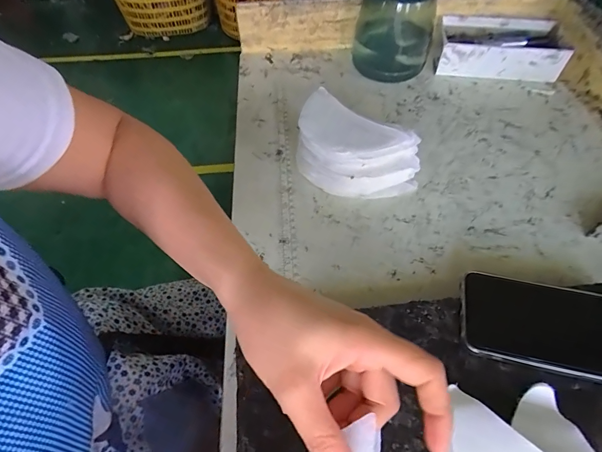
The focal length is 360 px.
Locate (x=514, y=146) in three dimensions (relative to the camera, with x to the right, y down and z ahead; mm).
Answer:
(286, -106, 477)

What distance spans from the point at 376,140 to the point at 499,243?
17.5cm

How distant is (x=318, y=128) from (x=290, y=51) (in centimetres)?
28.9

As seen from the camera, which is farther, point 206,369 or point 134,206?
point 206,369

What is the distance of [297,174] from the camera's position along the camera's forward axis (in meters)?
0.444

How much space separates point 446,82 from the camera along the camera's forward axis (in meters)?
0.570

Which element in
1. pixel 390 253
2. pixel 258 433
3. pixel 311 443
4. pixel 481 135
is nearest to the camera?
pixel 311 443

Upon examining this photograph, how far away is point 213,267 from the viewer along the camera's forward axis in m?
0.231

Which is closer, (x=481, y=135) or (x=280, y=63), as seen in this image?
(x=481, y=135)

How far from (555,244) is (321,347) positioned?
328mm

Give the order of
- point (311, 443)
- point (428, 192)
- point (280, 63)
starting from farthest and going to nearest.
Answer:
point (280, 63), point (428, 192), point (311, 443)

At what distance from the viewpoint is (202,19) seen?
2175 mm

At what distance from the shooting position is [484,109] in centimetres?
52.3

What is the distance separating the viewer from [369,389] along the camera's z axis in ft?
0.722

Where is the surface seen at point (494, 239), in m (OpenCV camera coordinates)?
(0.214, 0.015, 0.393)

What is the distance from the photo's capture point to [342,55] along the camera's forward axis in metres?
0.613

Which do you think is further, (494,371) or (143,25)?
(143,25)

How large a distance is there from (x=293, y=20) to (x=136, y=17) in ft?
6.552

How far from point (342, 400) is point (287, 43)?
58.9cm

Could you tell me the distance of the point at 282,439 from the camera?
10.34 inches

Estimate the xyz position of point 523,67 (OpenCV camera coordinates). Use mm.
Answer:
(344, -245, 550)

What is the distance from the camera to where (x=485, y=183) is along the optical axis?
1.448 feet

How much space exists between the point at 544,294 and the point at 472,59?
15.25 inches
